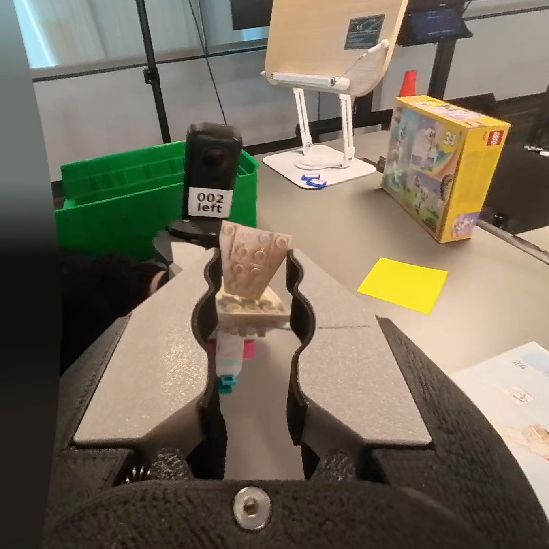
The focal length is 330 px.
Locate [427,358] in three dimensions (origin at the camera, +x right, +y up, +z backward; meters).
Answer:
(0.038, -0.021, -0.083)

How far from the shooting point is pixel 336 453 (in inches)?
2.38

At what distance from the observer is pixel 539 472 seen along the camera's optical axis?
0.701 ft

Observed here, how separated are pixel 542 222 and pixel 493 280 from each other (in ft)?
0.581

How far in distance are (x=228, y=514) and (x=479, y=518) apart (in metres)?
0.040

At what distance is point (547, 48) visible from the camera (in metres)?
3.358

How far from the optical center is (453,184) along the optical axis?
40.0 cm

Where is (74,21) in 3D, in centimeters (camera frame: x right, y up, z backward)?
(-140.0, 175.8, -222.4)

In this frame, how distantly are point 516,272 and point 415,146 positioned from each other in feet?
0.687

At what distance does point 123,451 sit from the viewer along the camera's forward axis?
6.0 centimetres

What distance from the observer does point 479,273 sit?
391 mm

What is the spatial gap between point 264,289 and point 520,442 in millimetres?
222

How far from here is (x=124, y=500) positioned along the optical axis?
0.160 ft

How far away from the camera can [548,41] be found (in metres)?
3.324

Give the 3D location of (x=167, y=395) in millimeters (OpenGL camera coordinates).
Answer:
(-24, -27, -70)

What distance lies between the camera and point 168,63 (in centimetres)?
247.6

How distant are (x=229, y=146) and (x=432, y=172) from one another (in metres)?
0.298
